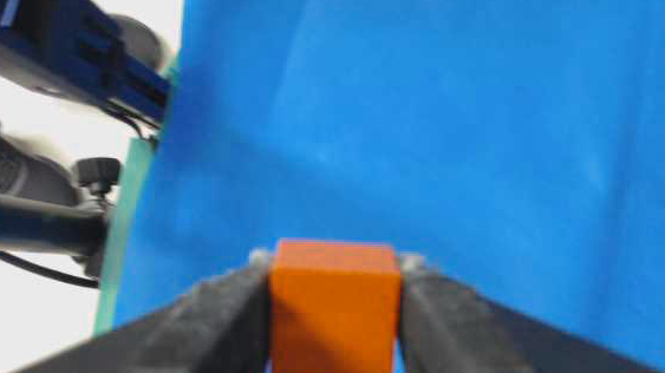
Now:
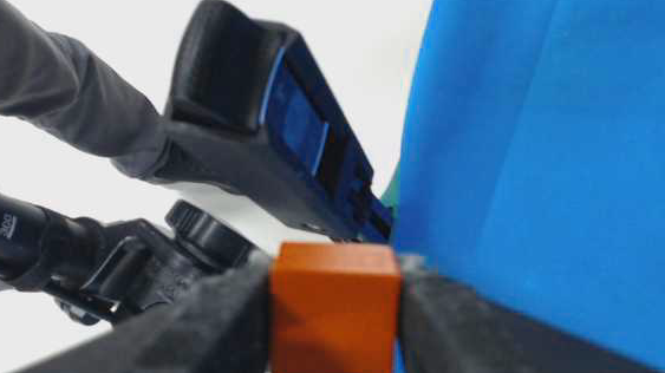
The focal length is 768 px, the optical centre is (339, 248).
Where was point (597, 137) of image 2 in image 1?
[394, 3]
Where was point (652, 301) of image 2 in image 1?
[441, 174]
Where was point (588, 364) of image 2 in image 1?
on the gripper
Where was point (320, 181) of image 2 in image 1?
[20, 31]
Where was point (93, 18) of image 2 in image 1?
out of view
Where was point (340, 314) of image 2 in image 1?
moved
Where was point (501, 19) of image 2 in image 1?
out of view
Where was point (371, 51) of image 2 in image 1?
out of view
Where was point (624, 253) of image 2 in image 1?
[416, 125]
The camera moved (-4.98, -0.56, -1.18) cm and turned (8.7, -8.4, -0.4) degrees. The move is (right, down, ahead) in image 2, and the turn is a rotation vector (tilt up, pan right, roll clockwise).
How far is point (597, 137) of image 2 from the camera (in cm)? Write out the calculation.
Same point in image 1: (394, 3)
Lens distortion: small
Without the rotation = (394, 3) rotated by (-8.7, 8.4, 0.4) degrees = (507, 124)
Parallax in x = 507 - 597 = -90 px
Pixels from centre = 507 - 339 = 168 px
Depth = (focal length * move right - pixels from centre * move ahead) / parallax = (768 * (-4.98) - 168 * (-1.18)) / (-90) = (-3824.64 - (-198.24)) / (-90) = -3626.4 / (-90) = 40.3 cm
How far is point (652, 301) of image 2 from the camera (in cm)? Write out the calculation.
Same point in image 1: (441, 174)
Lens distortion: small
Without the rotation = (441, 174) rotated by (-8.7, 8.4, 0.4) degrees = (559, 292)
Parallax in x = 559 - 652 = -93 px
Pixels from centre = 559 - 339 = 220 px
Depth = (focal length * move right - pixels from centre * move ahead) / parallax = (768 * (-4.98) - 220 * (-1.18)) / (-93) = (-3824.64 - (-259.6)) / (-93) = -3565.04 / (-93) = 38.3 cm
